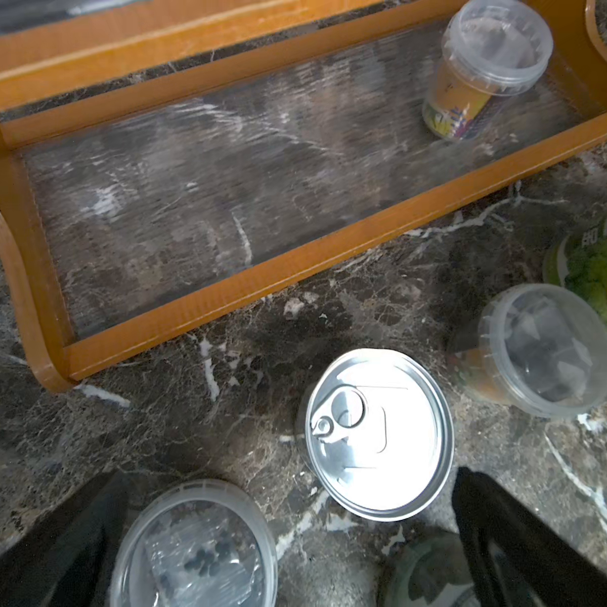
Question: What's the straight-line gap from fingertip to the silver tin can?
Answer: 0.089 m from the fingertips.

